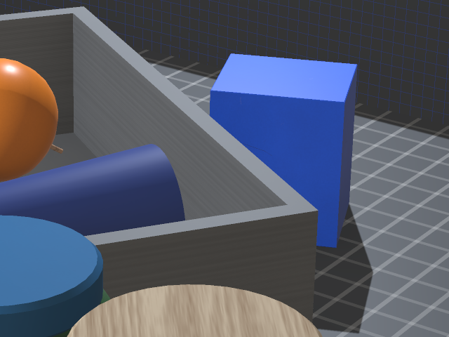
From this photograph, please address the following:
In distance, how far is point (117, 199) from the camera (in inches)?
31.41

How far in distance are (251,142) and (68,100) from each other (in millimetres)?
169

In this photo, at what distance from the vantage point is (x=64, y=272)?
1.972ft

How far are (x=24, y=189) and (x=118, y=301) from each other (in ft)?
0.802

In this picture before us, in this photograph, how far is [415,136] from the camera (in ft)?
3.394

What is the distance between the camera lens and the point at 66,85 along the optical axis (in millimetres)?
1004

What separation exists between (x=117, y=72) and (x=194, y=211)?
0.113m

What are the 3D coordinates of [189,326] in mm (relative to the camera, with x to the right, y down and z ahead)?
(-11, 49, 545)

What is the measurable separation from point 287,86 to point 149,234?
18.1 cm

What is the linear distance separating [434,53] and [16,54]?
0.323 metres

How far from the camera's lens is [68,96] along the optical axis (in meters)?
1.007

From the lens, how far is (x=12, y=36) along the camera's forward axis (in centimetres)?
98.0

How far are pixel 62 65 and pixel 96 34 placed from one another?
0.163 ft

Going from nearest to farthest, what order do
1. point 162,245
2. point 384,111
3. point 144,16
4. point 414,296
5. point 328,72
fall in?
point 162,245 < point 414,296 < point 328,72 < point 384,111 < point 144,16

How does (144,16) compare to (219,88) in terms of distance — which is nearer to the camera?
(219,88)

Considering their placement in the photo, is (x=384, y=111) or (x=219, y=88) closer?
(x=219, y=88)

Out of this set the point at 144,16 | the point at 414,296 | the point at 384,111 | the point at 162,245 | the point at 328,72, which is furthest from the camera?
the point at 144,16

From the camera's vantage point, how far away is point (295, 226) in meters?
0.747

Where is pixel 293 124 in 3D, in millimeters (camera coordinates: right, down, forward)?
(34, -22, 869)

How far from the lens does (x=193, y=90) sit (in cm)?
109.5

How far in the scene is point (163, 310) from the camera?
1.819 feet

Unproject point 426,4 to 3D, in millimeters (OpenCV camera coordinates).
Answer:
(134, -109, 1172)
